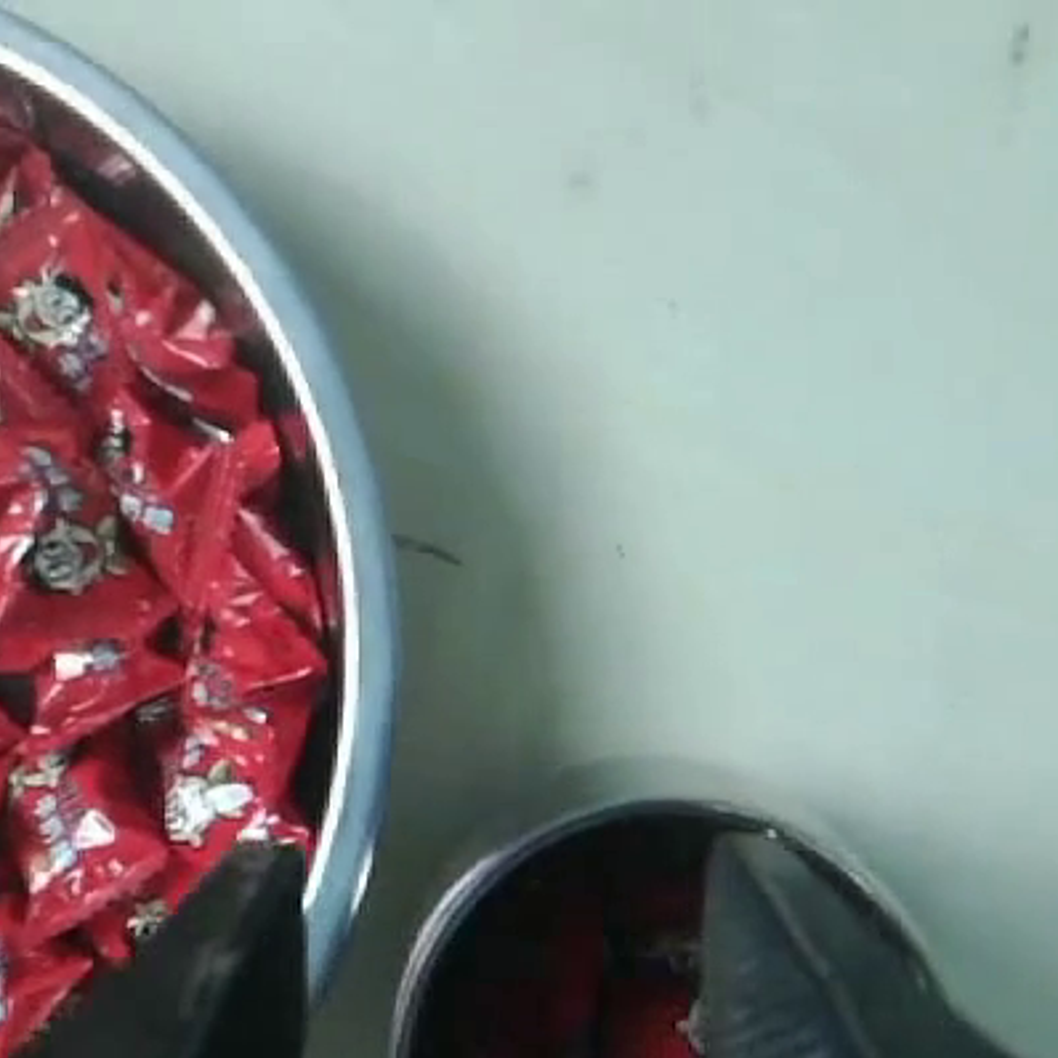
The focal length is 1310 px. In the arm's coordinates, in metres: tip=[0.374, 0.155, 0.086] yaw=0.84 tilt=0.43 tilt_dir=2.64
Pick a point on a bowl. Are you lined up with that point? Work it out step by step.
Bowl: at (136, 171)
Going straight down, the gripper lands at: (565, 806)
Error right in the picture: about -0.067 m
Error up in the picture: about 0.102 m
Picture right, in the arm's axes = (cos(yaw), sin(yaw)) = (cos(0.84), sin(0.84)) = (0.667, 0.745)
Picture up, in the arm's axes = (-sin(yaw), cos(yaw)) = (-0.745, 0.667)
Move = error right * picture right + error up * picture up = -0.067 * (0.667, 0.745) + 0.102 * (-0.745, 0.667) = (-0.121, 0.018) m
New position = tip + move = (0.374, 0.155) + (-0.121, 0.018) = (0.253, 0.173) m
Distance to move = sqrt((-0.121)^2 + 0.018^2) = 0.122 m
Lined up (within 0.02 m)? 0.122 >= 0.02, so no
